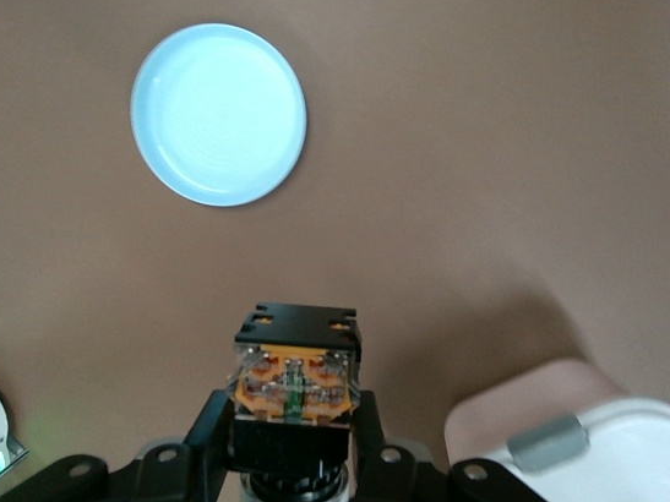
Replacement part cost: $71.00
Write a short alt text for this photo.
A robot gripper's view of a round light blue plate on a plain brown surface, with a pink and white container nearby.

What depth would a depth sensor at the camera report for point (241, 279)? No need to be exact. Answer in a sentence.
Its depth is about 22in.

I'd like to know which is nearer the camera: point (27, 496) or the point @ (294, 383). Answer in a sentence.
Point (27, 496) is nearer.

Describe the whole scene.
A brown surface holds a round, pale blue plate and, at the lower right, part of a pink and white container with a grey clip. Black gripper parts run along the bottom edge, with a clear-cased component with orange and green insides in the middle. Part of another object just shows at the left edge.

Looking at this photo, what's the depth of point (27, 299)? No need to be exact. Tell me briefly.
Maybe 23in.

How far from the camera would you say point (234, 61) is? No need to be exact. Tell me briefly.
Close to 20in.

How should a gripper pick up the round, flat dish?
Grip it gently by the rim and keep it level as it is lifted.

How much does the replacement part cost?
$71.00

